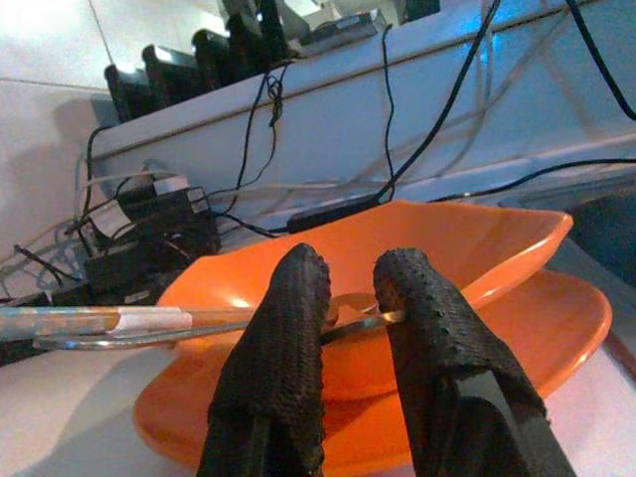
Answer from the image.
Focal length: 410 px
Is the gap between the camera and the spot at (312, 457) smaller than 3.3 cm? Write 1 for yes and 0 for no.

0

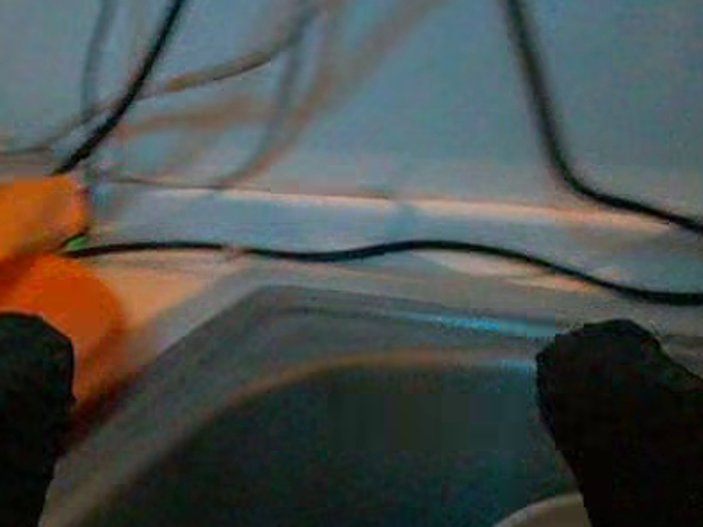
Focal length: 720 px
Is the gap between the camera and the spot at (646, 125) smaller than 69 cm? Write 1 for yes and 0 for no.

1

